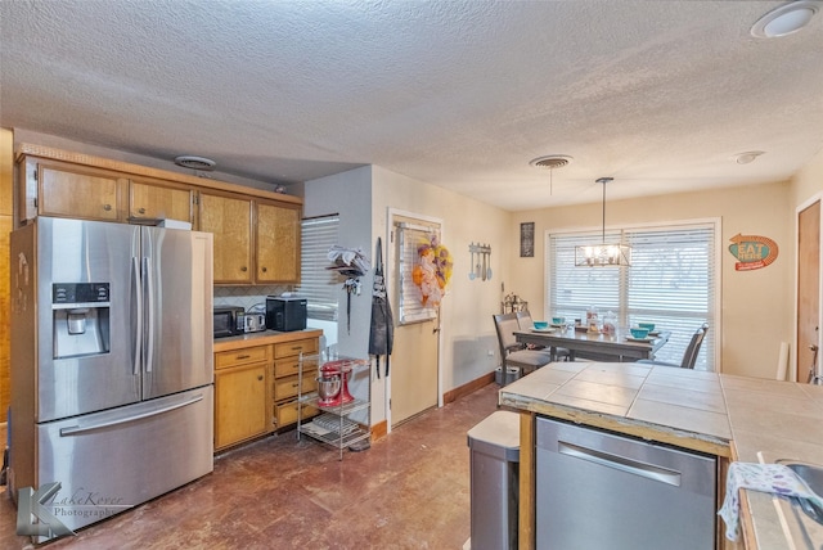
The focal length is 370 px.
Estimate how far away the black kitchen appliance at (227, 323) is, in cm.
314.5
